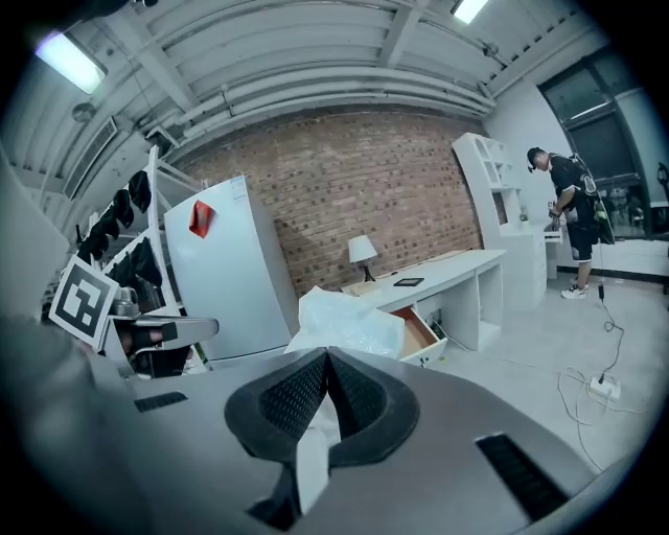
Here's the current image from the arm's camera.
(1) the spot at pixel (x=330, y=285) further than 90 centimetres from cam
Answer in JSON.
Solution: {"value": true}
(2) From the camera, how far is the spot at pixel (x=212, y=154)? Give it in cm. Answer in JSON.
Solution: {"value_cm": 110.5}
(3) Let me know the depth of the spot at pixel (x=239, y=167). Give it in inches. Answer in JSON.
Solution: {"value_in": 45.3}
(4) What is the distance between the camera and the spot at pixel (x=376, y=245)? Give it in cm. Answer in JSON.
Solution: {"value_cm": 132.2}
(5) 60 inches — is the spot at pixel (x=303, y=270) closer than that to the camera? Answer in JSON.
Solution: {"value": true}
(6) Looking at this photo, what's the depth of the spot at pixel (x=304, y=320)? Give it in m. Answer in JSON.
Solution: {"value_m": 0.126}
